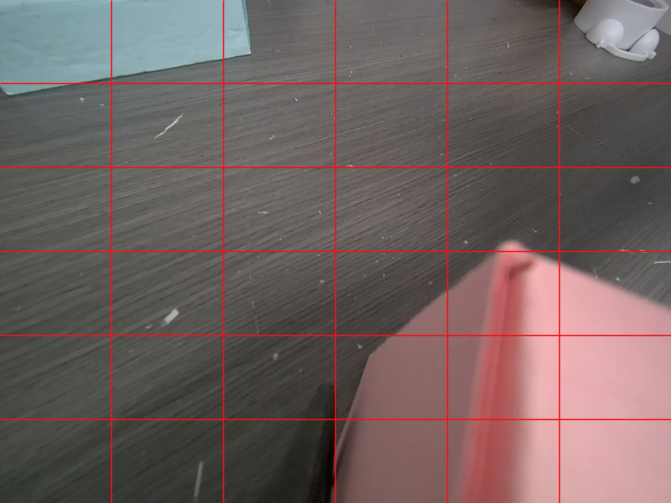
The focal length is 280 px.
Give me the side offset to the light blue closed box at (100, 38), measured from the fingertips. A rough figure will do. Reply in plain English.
The side offset from the fingertips to the light blue closed box at (100, 38) works out to 158 mm to the left.
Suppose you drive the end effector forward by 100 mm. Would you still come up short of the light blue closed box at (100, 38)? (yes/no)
Yes
